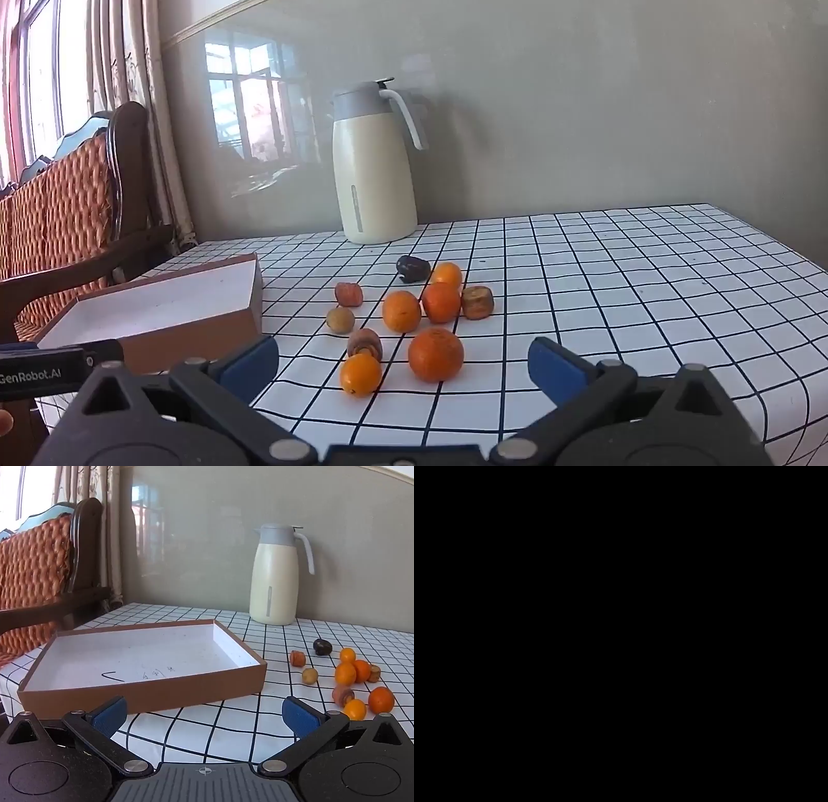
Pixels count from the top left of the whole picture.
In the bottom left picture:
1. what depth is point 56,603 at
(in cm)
~55cm
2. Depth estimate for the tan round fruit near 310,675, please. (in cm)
~33cm
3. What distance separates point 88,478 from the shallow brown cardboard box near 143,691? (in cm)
~88cm
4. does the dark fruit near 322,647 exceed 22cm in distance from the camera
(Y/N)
Y
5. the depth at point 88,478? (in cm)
~68cm
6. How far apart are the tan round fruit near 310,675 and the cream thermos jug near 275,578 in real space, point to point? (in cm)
~32cm
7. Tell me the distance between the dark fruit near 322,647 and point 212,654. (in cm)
~22cm
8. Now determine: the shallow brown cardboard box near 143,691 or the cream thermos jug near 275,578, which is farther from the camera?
the cream thermos jug
